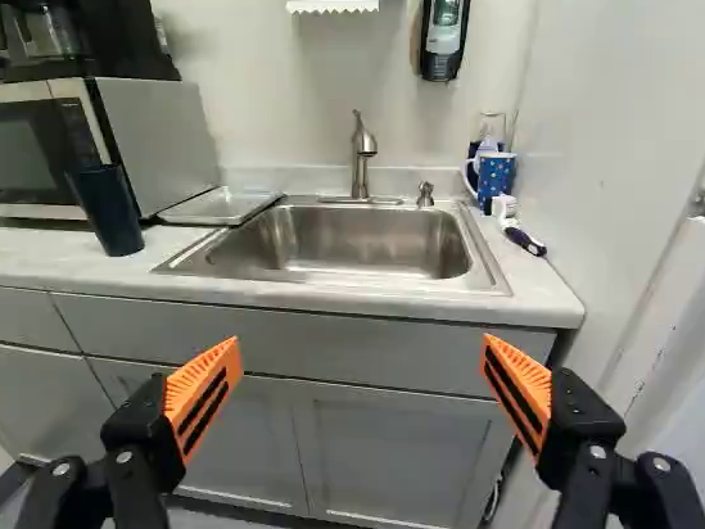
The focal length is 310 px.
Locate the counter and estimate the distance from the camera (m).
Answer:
(53, 257), 0.616 m

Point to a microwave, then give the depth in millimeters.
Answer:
(13, 148), 657 millimeters

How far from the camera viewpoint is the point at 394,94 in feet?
2.86

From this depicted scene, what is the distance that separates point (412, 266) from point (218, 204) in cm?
61.1

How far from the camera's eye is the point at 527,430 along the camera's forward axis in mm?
126

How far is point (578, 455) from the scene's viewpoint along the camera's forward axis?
0.324 feet

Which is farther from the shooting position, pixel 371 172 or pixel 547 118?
pixel 371 172

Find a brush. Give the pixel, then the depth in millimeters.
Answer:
[525, 239], 596 millimeters

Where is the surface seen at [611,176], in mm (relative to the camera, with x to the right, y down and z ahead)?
(341, -116, 394)

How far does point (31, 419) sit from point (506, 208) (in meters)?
1.42

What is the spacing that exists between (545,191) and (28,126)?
1060 mm

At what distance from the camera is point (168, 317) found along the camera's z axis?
0.55 meters

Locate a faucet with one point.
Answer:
[362, 153]

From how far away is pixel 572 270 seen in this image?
470 millimetres

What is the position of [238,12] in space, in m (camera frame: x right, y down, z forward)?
(-0.310, -0.684, 0.839)

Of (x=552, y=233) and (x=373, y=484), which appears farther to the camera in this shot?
(x=373, y=484)

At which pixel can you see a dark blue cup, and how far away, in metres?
(107,209), 0.567 metres

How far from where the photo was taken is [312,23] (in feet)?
2.71

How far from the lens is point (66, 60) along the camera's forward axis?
2.016 feet

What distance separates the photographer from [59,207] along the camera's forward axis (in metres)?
0.71

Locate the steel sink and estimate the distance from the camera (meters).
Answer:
[340,244], 0.921 meters

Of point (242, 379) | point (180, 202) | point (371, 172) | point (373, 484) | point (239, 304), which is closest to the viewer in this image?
point (239, 304)

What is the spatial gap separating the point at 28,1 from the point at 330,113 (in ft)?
2.27
